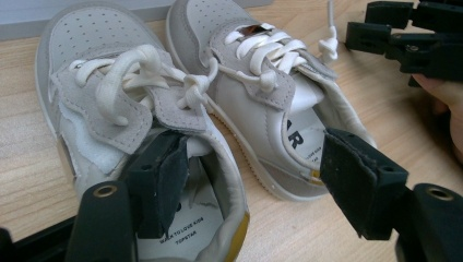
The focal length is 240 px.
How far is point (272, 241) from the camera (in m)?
0.155
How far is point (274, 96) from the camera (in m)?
0.116
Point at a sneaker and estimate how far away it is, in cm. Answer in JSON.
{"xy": [276, 99], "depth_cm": 11.6}
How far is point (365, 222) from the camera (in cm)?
7.2
